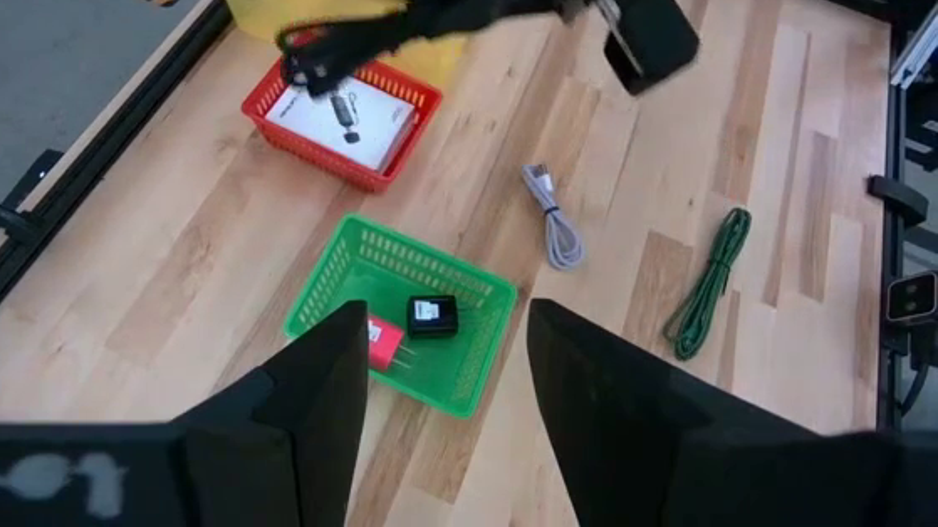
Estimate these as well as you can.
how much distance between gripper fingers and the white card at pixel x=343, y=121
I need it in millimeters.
421
